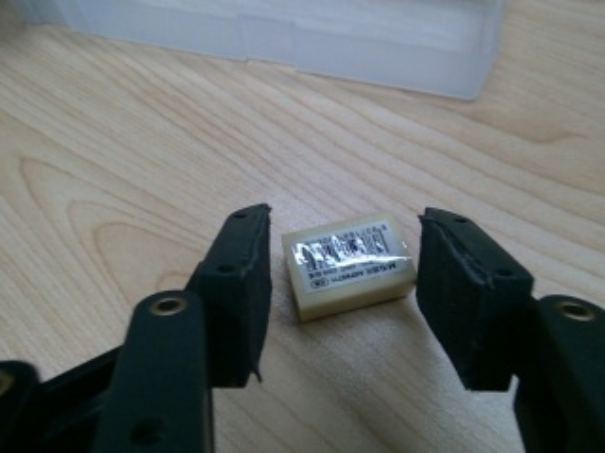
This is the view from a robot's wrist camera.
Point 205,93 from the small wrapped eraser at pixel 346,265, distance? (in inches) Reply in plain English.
Point 205,93 and the small wrapped eraser at pixel 346,265 are 3.8 inches apart.
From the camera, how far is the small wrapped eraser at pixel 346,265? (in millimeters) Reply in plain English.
Relative to the camera, the small wrapped eraser at pixel 346,265 sits at a depth of 109 millimeters.
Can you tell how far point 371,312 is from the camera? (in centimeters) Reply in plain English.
The camera is separated from point 371,312 by 11.4 centimeters.
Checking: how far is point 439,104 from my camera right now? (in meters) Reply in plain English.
The z-distance from the camera to point 439,104 is 0.154 meters.
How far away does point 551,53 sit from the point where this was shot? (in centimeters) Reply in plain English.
The camera sees point 551,53 at a depth of 16.7 centimeters.
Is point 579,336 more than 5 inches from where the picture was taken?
No.
